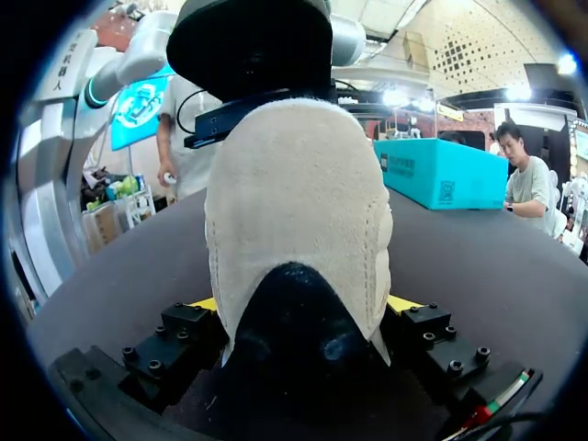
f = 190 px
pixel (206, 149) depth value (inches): 30.6
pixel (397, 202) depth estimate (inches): 14.9
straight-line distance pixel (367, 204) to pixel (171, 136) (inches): 41.8
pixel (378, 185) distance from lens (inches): 2.5
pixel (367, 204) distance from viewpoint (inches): 2.4
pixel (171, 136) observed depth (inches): 28.4
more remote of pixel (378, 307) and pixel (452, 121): pixel (452, 121)
